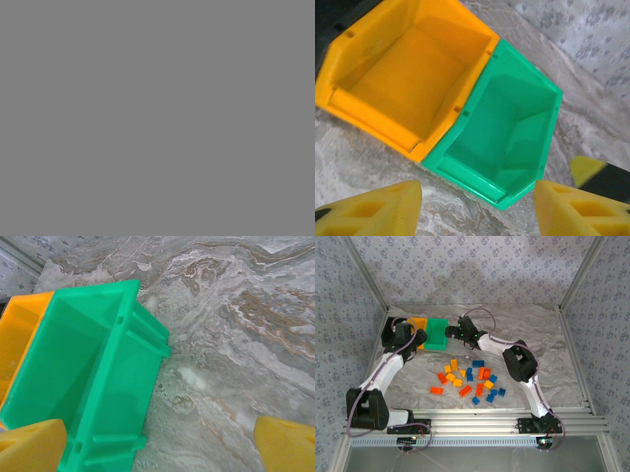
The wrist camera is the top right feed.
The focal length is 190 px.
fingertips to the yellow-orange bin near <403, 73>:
98 millimeters to the left; 15 millimeters up; 185 millimeters forward
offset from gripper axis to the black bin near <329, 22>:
125 millimeters to the left; 75 millimeters up
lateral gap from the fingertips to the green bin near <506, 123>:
48 millimeters to the right
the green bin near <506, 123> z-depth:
312 millimeters
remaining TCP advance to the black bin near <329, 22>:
111 millimeters
